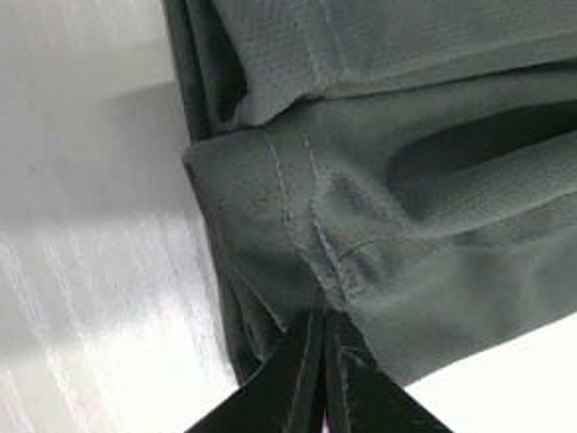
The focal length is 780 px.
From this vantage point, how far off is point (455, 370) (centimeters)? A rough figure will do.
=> Approximately 21 cm.
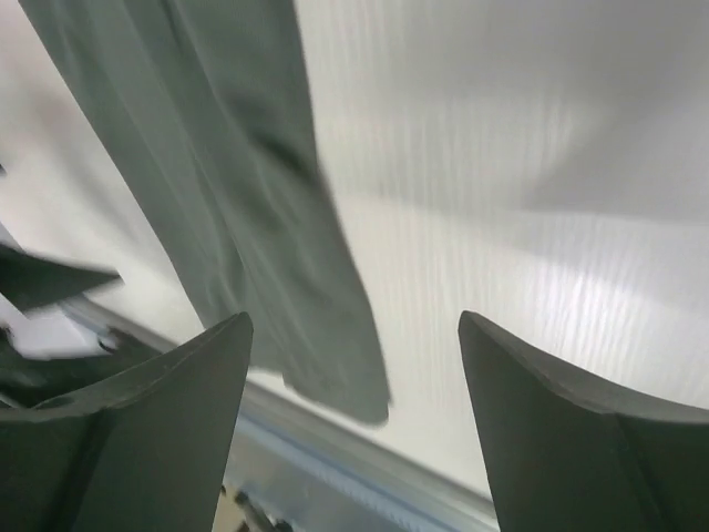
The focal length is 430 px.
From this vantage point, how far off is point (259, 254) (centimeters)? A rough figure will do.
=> Approximately 26 cm.
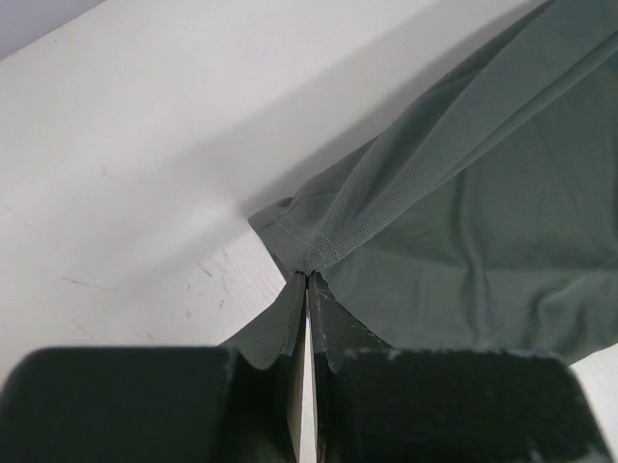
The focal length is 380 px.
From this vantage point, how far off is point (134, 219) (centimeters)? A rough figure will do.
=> Approximately 31 cm.
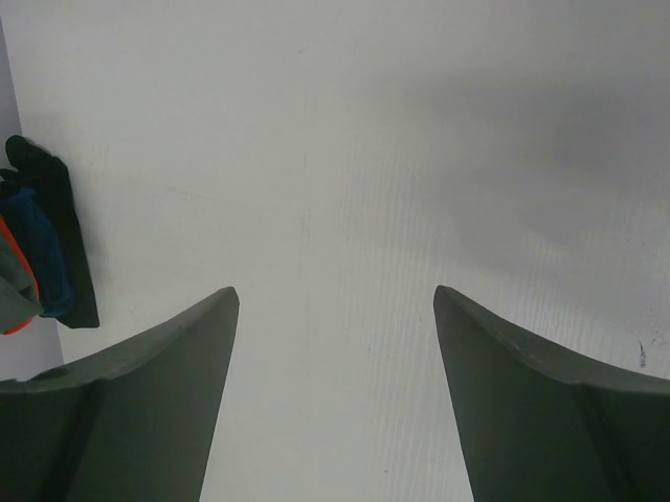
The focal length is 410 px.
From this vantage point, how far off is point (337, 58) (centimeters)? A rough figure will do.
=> Approximately 26 cm.
